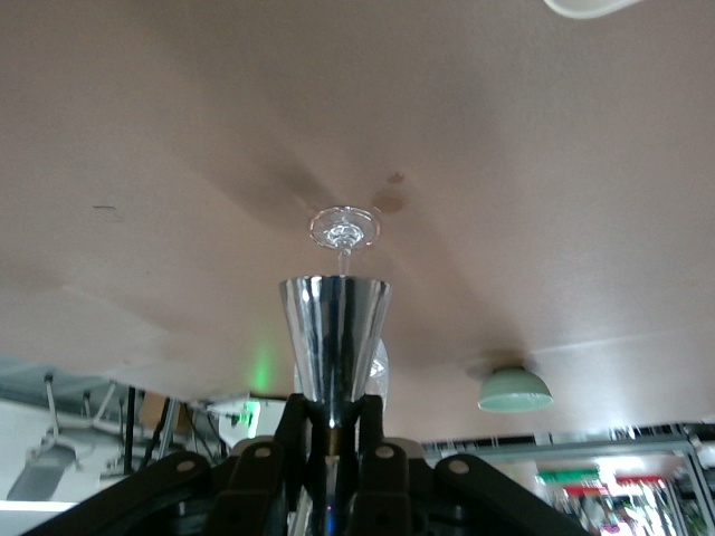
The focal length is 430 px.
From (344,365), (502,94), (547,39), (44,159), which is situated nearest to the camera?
(344,365)

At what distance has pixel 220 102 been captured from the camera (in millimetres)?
298

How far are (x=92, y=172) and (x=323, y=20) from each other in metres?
0.238

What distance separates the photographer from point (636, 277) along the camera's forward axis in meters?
0.511

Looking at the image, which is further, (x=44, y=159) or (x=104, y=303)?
(x=104, y=303)

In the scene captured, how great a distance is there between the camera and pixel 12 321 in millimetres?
617

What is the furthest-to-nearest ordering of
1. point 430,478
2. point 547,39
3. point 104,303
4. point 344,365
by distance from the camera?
point 104,303 > point 547,39 > point 344,365 > point 430,478

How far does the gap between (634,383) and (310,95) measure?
36.66 inches

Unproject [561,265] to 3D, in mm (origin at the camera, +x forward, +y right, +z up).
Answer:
(488, 227, 9)

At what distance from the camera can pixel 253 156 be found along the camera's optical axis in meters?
0.344

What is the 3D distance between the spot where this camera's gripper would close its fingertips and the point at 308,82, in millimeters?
225

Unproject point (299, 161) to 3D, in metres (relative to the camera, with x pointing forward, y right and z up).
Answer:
(0.349, -0.049, 0.090)

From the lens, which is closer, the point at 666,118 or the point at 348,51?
the point at 348,51

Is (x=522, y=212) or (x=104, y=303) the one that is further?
(x=104, y=303)

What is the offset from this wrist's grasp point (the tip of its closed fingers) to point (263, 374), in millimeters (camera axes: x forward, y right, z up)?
(676, -180, -136)

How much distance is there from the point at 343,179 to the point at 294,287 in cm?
23.4

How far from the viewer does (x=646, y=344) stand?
0.703m

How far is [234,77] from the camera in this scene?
28.2 cm

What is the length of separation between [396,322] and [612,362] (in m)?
0.447

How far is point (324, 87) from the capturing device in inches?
11.37

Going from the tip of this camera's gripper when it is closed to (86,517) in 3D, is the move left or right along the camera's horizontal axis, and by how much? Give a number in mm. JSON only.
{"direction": "left", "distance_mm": 49}

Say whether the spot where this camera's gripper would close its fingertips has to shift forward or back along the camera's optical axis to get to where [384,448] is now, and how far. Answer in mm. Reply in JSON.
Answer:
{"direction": "back", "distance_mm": 45}

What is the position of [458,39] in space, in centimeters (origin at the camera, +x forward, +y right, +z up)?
(26.0, 5.9, 14.1)

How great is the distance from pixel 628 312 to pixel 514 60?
1.521 feet

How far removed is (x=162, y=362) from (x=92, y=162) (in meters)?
0.517

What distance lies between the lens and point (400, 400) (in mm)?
1017

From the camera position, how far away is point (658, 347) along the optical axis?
28.27 inches
